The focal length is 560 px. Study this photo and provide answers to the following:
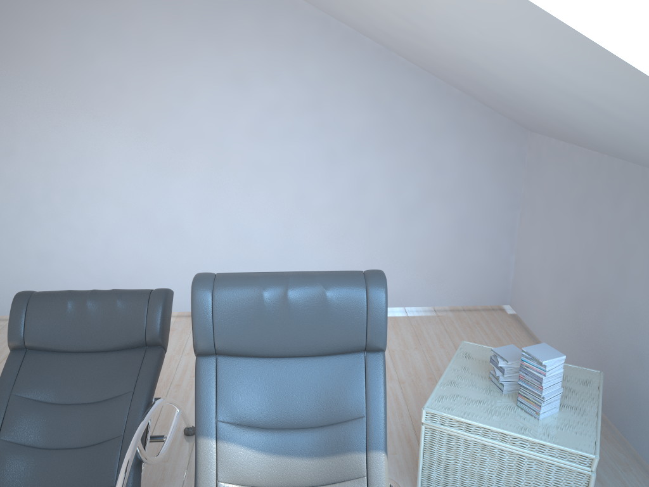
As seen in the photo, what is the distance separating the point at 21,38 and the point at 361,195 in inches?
105

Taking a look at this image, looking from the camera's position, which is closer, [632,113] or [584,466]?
[632,113]

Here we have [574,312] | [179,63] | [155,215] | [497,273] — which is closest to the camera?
[574,312]

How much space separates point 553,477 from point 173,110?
336 centimetres

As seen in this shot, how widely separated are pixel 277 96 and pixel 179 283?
1690 millimetres

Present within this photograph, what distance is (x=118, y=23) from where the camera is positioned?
3.93 metres

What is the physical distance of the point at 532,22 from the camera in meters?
1.47

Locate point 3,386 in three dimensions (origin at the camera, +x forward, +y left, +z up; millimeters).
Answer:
(2492, 1423, -634)

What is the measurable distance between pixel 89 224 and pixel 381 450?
3259 millimetres

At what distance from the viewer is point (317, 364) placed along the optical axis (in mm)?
2118

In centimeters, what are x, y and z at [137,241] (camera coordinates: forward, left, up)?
(443, 147, 2)

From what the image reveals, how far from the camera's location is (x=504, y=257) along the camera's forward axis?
15.2 ft

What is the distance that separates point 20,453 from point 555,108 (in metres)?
2.79

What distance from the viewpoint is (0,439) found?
7.71ft

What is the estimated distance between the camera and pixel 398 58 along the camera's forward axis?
4101 millimetres

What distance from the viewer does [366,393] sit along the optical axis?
2058 mm

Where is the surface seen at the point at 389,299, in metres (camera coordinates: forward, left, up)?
(4.70, -0.54, -0.47)

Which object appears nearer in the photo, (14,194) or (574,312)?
(574,312)

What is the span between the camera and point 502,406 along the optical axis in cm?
260

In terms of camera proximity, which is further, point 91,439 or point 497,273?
point 497,273

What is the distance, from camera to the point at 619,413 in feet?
10.4

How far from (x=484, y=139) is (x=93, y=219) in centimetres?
308

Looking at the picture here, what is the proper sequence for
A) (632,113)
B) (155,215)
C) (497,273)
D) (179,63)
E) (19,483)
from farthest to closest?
(497,273)
(155,215)
(179,63)
(19,483)
(632,113)
